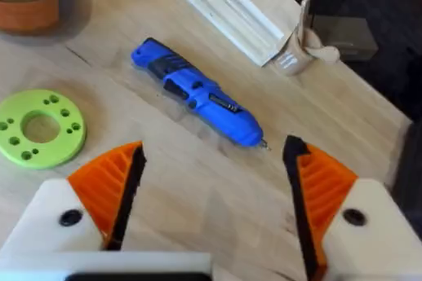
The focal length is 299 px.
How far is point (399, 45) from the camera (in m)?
2.219
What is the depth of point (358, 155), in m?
0.564
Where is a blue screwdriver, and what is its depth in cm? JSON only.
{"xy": [196, 93], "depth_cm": 39.6}
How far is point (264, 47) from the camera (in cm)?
47.6
